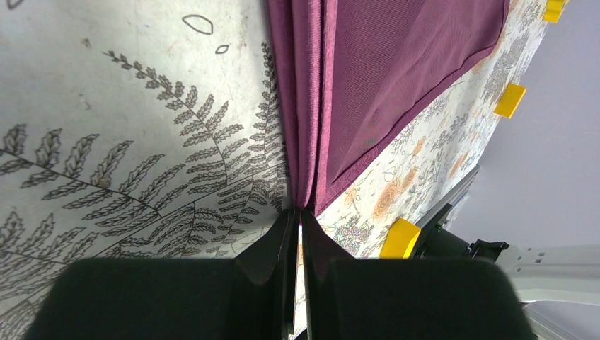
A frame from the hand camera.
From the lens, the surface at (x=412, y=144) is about 0.250 m away.
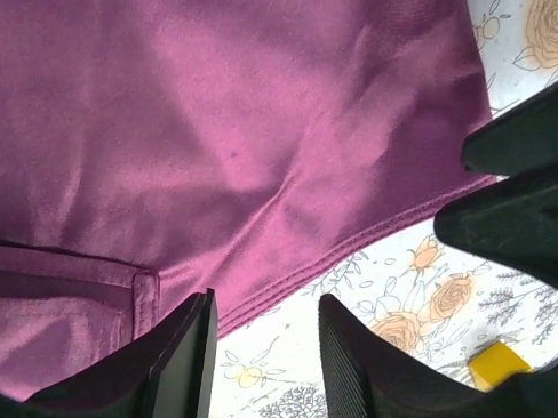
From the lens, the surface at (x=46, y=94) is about 0.146 m away.
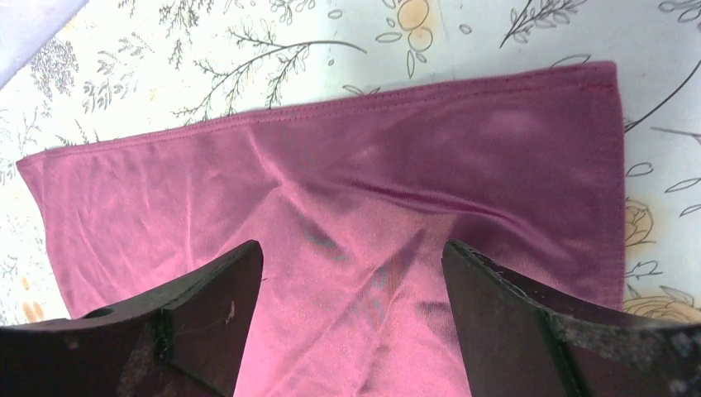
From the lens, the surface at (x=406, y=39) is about 0.141 m away.
